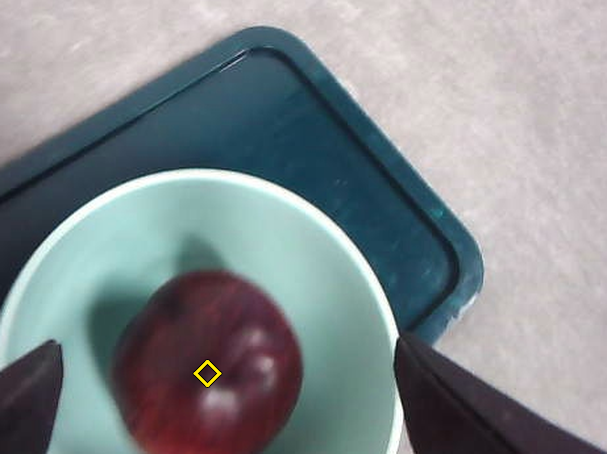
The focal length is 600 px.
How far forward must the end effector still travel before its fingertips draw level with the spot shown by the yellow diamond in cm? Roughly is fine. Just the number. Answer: 4
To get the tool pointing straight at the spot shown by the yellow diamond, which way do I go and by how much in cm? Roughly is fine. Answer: left by 1, then down by 3
